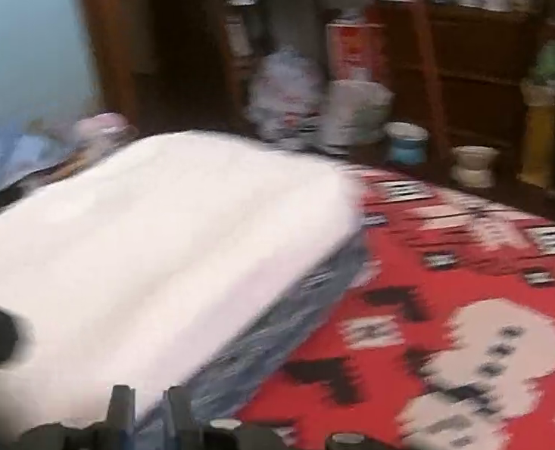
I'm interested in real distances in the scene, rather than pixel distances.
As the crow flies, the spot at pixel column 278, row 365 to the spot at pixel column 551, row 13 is 156 cm.
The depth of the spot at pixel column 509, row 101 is 154 cm.
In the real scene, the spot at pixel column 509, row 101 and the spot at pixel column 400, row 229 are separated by 135 cm, point to point.
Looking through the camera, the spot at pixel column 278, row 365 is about 27 cm away.
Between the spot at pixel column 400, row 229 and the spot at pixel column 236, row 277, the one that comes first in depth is the spot at pixel column 236, row 277.
